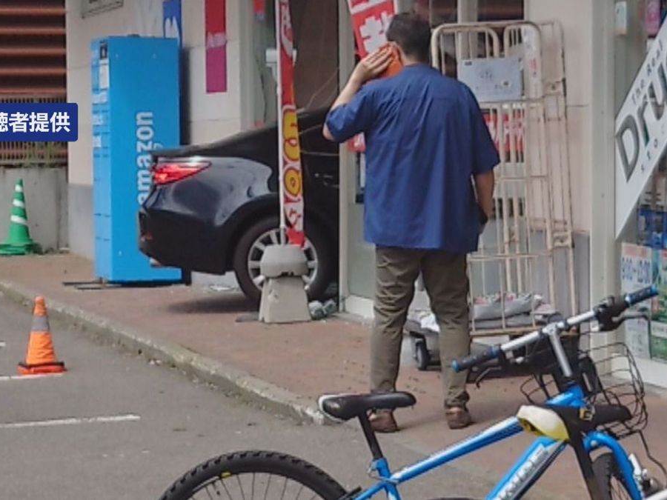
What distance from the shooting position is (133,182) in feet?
50.2

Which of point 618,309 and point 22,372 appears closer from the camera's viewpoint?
point 618,309

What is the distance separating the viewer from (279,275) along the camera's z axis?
12089 millimetres

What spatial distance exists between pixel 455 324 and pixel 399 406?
3847 millimetres

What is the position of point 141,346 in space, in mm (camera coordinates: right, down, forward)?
(-1380, 694, 11786)

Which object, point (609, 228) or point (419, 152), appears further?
point (609, 228)

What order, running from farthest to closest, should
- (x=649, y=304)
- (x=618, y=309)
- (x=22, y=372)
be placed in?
(x=22, y=372)
(x=649, y=304)
(x=618, y=309)

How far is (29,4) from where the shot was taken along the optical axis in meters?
23.5

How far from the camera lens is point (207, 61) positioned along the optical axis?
15.1 metres

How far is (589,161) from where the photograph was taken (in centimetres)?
948

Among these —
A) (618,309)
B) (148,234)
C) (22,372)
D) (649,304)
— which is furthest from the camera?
(148,234)

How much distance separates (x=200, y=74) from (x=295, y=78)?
1899 mm

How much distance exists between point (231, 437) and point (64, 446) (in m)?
0.87

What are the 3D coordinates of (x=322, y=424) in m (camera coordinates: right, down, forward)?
(-0.06, 0.93, 8.74)

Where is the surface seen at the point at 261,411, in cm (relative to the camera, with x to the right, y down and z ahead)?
(-41, 92, 935)

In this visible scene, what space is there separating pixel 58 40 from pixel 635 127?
15.8 metres

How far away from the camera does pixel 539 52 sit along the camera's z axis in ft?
31.7

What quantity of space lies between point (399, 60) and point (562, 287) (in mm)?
2211

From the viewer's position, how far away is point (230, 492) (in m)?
4.50

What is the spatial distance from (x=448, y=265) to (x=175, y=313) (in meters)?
5.60

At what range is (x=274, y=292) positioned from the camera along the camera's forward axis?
39.9 ft

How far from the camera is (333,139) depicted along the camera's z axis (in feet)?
26.5
